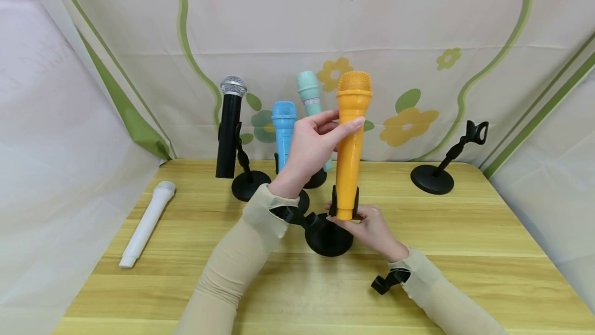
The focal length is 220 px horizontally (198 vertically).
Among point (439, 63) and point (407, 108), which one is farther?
point (407, 108)

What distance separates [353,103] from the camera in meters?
0.289

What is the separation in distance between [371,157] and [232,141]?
17.72 inches

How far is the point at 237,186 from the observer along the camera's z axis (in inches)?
23.59

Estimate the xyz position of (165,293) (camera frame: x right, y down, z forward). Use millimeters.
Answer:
(-262, 274, 426)

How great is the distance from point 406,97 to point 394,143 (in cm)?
16.2

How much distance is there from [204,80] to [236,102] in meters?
0.138

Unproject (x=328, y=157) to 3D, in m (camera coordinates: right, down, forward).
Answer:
(0.040, -0.015, 0.287)

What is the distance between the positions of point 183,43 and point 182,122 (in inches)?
9.39

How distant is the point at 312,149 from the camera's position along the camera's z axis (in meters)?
0.282

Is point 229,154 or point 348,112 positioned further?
point 229,154

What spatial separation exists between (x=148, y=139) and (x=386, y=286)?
682 millimetres

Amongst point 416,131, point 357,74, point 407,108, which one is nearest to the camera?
point 357,74

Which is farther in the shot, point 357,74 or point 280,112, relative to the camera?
point 280,112

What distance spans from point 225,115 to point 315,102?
0.184 m

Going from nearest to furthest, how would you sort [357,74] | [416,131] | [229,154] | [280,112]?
[357,74] → [280,112] → [229,154] → [416,131]

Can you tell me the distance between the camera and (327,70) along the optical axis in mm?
465

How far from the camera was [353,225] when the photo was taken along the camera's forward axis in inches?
16.26

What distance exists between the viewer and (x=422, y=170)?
25.89 inches

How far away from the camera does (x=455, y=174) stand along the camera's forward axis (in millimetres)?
664

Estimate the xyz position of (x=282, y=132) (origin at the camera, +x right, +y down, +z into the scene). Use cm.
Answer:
(-2.9, -7.2, 39.8)

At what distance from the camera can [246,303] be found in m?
0.424

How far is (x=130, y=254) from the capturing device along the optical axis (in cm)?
46.5
